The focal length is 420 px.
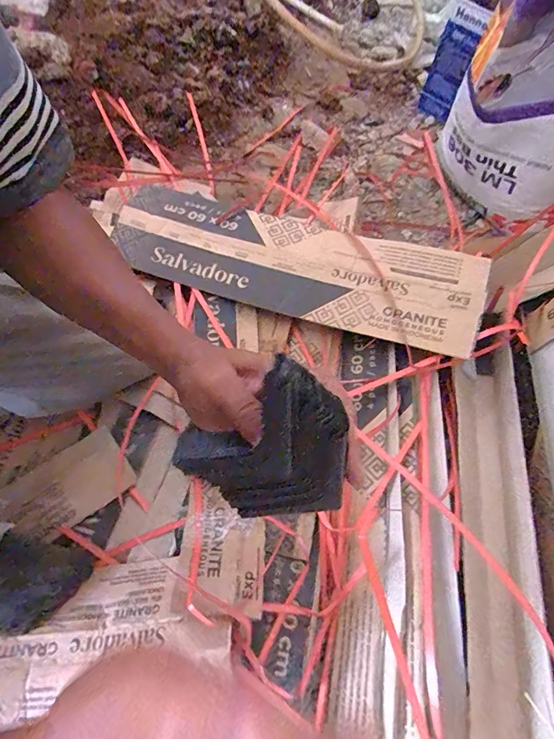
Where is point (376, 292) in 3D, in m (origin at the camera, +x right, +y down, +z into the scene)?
(0.150, -0.117, 0.633)

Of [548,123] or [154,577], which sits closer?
[154,577]

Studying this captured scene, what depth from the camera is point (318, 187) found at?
0.905 metres

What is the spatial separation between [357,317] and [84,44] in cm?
79.1

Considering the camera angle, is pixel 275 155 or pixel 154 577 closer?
pixel 154 577

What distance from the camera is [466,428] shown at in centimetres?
63.7

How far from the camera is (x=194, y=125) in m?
0.900

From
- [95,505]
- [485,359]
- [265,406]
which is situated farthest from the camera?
[485,359]

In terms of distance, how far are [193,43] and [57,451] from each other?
3.098ft

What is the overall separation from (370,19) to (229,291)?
47.96 inches

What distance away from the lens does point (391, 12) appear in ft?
4.264

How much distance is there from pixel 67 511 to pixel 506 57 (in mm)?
904

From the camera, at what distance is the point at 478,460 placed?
2.020 feet

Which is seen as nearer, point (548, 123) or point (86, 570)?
point (86, 570)

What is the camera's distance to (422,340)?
23.43 inches

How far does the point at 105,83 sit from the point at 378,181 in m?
0.597

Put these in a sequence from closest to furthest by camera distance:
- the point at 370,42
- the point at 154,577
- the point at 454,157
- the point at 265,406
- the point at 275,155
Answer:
the point at 265,406 < the point at 154,577 < the point at 454,157 < the point at 275,155 < the point at 370,42

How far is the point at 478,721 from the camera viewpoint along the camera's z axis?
0.471 metres

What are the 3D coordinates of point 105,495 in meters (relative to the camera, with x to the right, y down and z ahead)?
(-0.231, 0.169, 0.561)

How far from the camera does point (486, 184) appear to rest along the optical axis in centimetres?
79.5

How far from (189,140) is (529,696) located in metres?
1.044

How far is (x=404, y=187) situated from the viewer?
0.929 meters

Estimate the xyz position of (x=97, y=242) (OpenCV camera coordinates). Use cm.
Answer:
(-15.6, -11.0, 36.3)
